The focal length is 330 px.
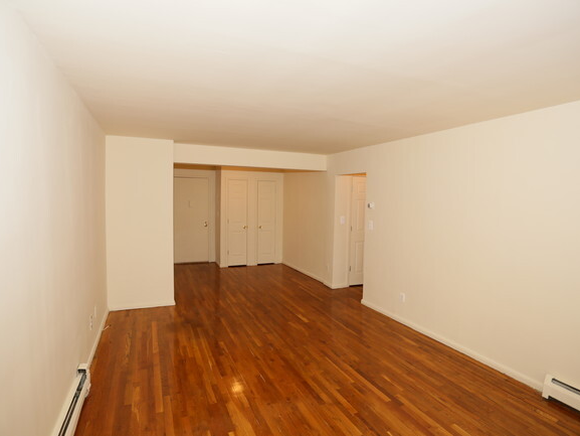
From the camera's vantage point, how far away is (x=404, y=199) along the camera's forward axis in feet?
14.4

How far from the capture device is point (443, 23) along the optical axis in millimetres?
1508

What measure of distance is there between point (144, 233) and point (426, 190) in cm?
391

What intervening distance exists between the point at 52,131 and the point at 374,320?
13.5 ft

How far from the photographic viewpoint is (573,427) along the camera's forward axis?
240 centimetres

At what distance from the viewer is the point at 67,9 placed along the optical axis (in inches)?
57.6

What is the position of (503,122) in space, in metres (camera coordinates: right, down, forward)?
(2.05, -0.92, 3.13)

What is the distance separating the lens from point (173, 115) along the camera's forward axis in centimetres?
327

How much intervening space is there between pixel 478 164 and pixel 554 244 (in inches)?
40.5

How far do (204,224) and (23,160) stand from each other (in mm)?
6702

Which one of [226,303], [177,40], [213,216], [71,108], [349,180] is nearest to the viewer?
[177,40]

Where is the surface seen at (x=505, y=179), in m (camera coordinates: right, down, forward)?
(2.08, -0.37, 3.14)

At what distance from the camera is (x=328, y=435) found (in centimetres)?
227

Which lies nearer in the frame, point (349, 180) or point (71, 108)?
point (71, 108)

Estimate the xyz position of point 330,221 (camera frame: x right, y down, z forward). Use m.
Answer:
(0.75, 0.06, 6.10)

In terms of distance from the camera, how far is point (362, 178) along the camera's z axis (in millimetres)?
6181

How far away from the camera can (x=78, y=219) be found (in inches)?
113

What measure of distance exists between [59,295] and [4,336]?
939mm

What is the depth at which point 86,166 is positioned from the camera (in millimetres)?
3241

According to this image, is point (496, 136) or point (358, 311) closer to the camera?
point (496, 136)

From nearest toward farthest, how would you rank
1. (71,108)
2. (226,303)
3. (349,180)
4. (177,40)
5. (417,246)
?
(177,40) < (71,108) < (417,246) < (226,303) < (349,180)

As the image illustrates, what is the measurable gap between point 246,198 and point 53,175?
5.86 meters

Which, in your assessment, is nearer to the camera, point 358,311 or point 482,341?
point 482,341
